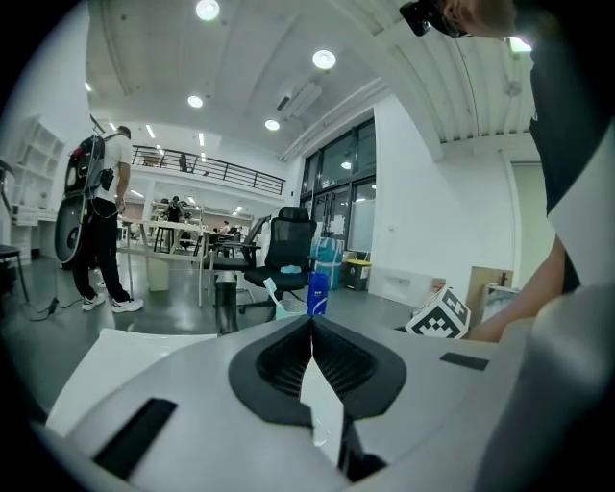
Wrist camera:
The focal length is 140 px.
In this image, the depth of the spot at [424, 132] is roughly 1.2 m.
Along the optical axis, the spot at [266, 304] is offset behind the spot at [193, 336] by 1.0 m.
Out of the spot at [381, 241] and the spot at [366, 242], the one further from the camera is the spot at [366, 242].
